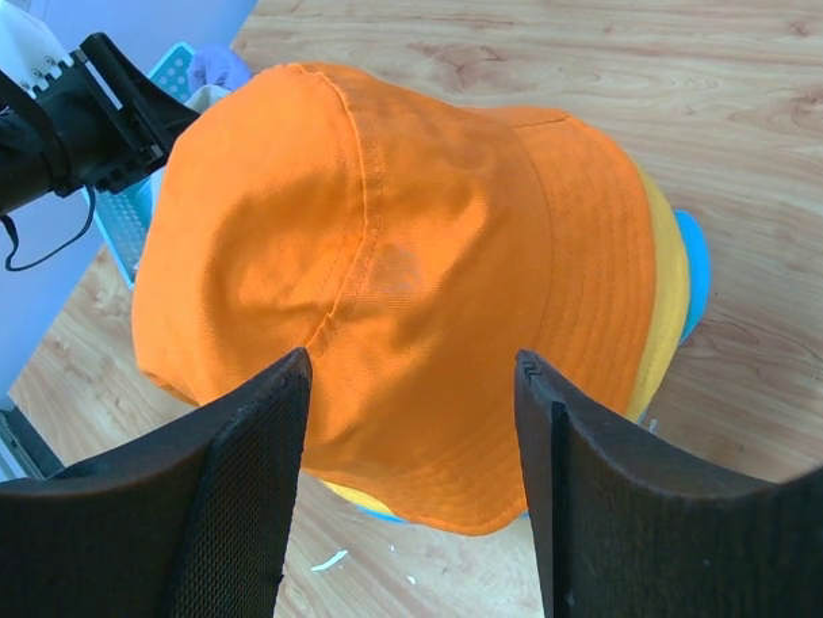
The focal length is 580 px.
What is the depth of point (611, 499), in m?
0.068
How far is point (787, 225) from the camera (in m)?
0.375
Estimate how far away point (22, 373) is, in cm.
74.4
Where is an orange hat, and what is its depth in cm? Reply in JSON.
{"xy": [397, 231], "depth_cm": 19.9}
